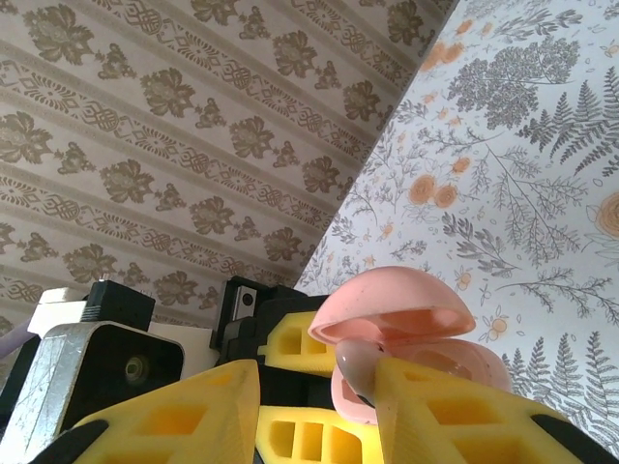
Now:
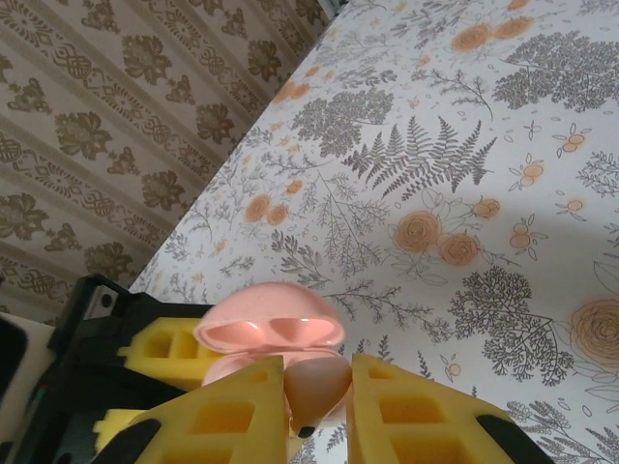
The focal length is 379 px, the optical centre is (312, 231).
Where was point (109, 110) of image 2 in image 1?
[269, 111]
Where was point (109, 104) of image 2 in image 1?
[269, 106]
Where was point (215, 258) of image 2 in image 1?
[384, 242]
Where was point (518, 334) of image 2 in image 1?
out of view
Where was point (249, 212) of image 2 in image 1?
[412, 194]
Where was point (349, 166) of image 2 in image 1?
[526, 138]
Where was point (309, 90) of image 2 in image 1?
[463, 51]
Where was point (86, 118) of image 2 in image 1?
[252, 122]
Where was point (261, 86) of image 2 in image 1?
[404, 52]
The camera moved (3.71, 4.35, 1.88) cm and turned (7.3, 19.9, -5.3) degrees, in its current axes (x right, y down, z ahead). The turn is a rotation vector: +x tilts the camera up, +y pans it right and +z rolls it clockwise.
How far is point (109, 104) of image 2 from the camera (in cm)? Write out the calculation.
Same point in image 1: (269, 106)
Lens distortion: small
With the camera's turn undone = (269, 106) rotated by (-7.3, -19.9, 5.3) degrees = (139, 138)
Parallax in y = 138 − 104 = 34 px
Pixels from centre = 138 − 231 = -93 px
Depth = (focal length × move down − pixels from centre × move ahead) / parallax = (379 × 4.35 − (-93) × 1.88) / 34 = (1648.65 − (-174.84)) / 34 = 1823.49 / 34 = 53.6 cm
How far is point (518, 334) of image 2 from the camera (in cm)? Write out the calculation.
Same point in image 1: out of view, so can't triangulate
Estimated depth ≈ 23.9 cm
